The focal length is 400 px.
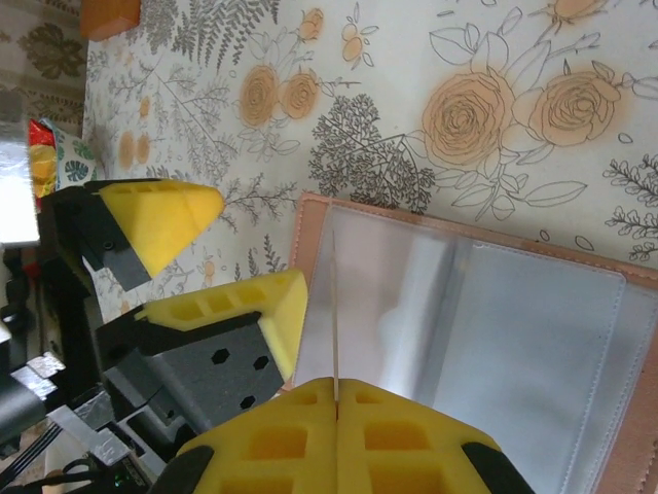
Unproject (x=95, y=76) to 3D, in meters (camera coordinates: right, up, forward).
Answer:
(-0.279, 0.200, 0.468)

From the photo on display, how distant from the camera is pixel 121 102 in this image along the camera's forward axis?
0.416 m

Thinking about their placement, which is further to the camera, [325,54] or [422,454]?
[325,54]

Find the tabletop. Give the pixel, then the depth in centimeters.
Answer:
(411, 62), 18.7 centimeters

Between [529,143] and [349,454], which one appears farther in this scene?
[529,143]

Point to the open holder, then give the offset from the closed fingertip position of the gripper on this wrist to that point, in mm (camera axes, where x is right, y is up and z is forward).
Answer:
[494,320], offset (64, 6, 69)

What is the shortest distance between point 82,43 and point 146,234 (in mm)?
477

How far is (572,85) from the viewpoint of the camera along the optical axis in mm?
143

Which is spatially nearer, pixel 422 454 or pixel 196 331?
pixel 422 454

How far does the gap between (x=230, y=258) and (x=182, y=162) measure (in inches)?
4.12

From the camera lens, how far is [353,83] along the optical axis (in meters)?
0.210

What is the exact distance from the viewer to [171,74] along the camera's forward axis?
344 millimetres

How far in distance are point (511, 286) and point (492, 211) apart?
31mm

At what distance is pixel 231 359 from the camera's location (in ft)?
0.432

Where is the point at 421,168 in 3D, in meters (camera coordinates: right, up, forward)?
(0.041, 0.036, 0.184)

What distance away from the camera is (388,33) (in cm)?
19.5

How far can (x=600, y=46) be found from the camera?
0.451ft

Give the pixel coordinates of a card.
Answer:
(341, 310)

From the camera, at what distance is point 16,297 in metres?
0.146

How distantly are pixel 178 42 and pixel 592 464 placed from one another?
386mm
